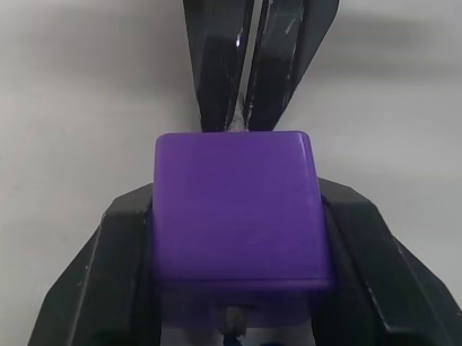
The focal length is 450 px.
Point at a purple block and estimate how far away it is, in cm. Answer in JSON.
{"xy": [240, 238], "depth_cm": 7.1}
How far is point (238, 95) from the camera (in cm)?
9.7
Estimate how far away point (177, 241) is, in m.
0.072
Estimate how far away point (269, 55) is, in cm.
9.2
